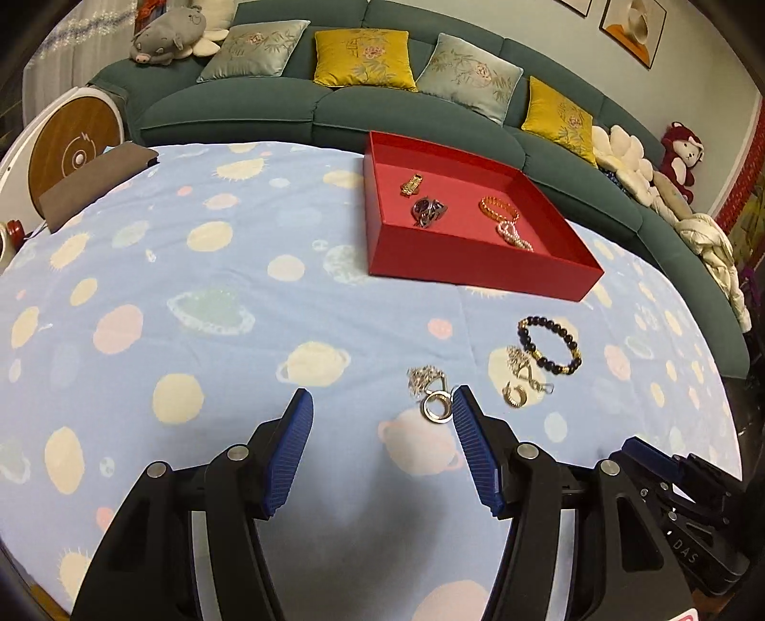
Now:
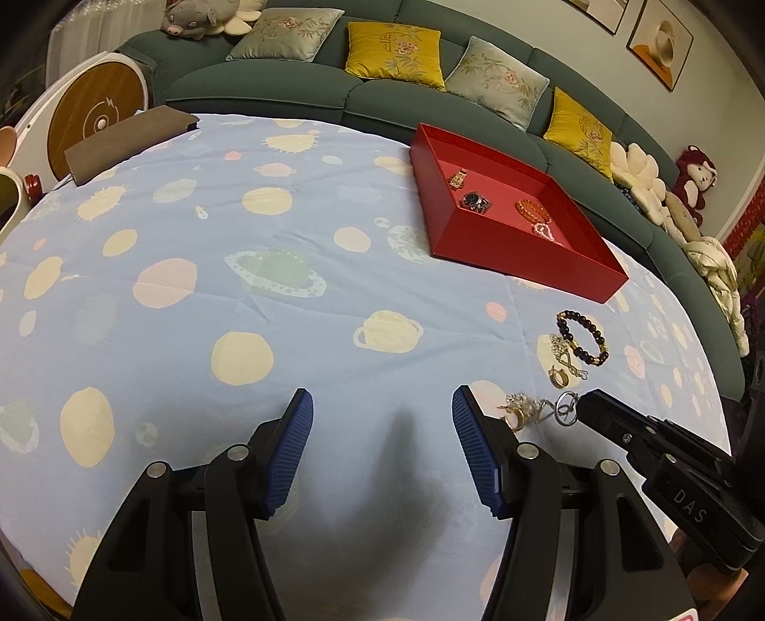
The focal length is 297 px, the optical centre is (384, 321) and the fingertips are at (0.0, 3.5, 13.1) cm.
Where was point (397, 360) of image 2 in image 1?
[320, 393]
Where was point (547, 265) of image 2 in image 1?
[503, 270]
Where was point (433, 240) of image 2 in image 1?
[370, 259]
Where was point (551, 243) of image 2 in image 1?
[507, 247]
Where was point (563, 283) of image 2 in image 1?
[526, 287]
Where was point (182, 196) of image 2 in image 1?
[135, 239]
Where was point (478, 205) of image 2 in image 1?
[429, 211]
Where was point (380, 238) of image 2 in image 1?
[316, 263]
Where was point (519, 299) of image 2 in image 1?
[471, 311]
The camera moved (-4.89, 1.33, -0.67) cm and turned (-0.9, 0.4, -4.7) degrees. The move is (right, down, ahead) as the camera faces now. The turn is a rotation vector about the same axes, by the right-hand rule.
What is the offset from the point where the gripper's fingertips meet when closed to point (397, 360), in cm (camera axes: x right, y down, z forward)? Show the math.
Match in image 1: (320, 393)
Lens distortion: small
With the camera's turn undone = (320, 393) rotated by (0.9, -0.4, 4.7) degrees = (313, 383)
Disparity in x = 313 - 397 = -84 px
Pixels from centre = 313 - 384 = -71 px
Depth = (focal length * move right - pixels from centre * move ahead) / disparity = (297 * (-4.89) - (-71) * (-0.67)) / (-84) = (-1452.33 - 47.57) / (-84) = -1499.9 / (-84) = 17.9 cm
Right of the camera = (x - centre x) * depth / focal length = (397 - 384) * 17.9 / 297 = 0.8 cm
Down from the camera = (y - centre y) * depth / focal length = (360 - 321) * 17.9 / 297 = 2.4 cm
Offset = (right, down, depth) - fingertips = (0.8, 2.4, 17.9) - (0.0, 3.5, 13.1) = (0.8, -1.1, 4.8) cm
Between the fingers? no
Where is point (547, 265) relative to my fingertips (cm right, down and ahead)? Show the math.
Match in image 1: (503, 270)
Lens distortion: too large to triangulate
Depth ≈ 24.2 cm
Right of the camera ≈ 15.1 cm
Down from the camera ≈ -5.2 cm
Offset = (right, down, depth) - fingertips = (15.1, -5.2, 24.2) - (0.0, 3.5, 13.1) = (15.1, -8.7, 11.1) cm
Between the fingers? no
